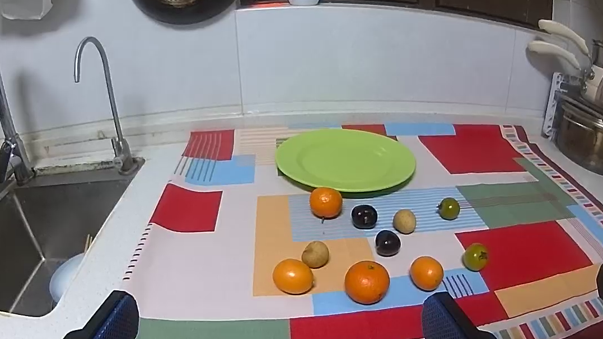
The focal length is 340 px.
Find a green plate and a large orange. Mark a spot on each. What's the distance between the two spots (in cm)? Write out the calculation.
Green plate: pixel (347, 161), depth ≈ 54.1 cm
Large orange: pixel (366, 282), depth ≈ 28.9 cm
Difference across the image ≈ 13.5 cm
Depth difference = 54.1 - 28.9 = 25.2 cm
Total distance = √(difference across the image² + depth difference²) = √(13.5² + 25.2²) = 28.6 cm
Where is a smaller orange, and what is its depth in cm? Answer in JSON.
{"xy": [425, 269], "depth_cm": 29.8}
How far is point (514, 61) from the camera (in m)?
0.582
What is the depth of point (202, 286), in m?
0.327
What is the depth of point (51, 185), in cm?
57.4
